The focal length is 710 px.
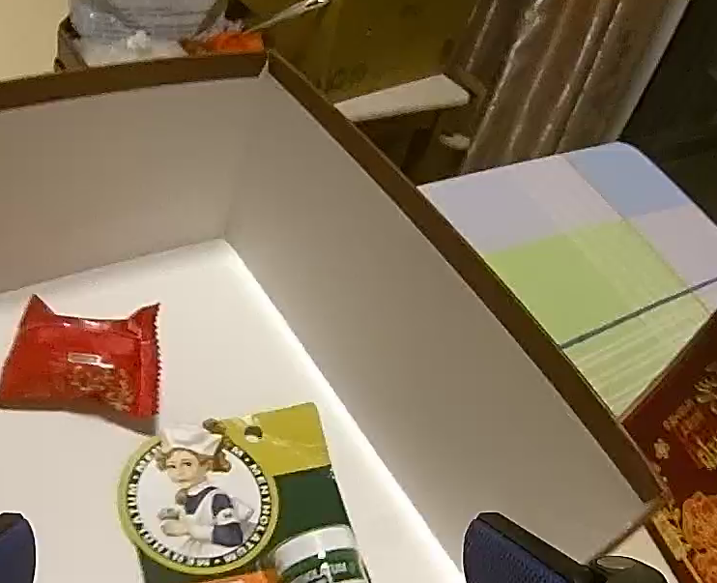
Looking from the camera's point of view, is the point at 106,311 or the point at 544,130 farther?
the point at 544,130

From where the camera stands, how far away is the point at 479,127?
1.559 meters

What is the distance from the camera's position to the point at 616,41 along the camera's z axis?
1439 millimetres

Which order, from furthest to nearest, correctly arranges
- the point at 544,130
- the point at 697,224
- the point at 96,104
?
the point at 544,130, the point at 697,224, the point at 96,104

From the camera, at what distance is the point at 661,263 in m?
0.500

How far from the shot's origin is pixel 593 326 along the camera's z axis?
16.73 inches

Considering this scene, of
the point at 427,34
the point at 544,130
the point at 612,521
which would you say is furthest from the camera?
the point at 544,130

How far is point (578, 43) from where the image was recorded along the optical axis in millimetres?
1446

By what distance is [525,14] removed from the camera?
1.448m

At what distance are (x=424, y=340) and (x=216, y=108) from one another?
5.15 inches

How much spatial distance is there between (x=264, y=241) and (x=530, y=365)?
0.501 feet

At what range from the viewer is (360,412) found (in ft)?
1.031

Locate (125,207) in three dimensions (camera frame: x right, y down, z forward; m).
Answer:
(-0.104, -0.039, 0.309)

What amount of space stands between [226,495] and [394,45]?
1043 millimetres

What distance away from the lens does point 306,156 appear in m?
0.294

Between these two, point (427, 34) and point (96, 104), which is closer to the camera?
point (96, 104)

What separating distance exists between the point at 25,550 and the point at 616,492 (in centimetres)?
17.4

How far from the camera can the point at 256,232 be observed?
13.43 inches

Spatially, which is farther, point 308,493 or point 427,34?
point 427,34

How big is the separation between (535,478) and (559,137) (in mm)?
1461

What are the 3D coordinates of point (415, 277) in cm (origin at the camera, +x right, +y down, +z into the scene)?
(2.1, -0.5, 26.6)

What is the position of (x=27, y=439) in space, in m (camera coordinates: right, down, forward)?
(-0.131, 0.059, 0.261)

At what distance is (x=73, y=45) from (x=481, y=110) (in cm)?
90.1
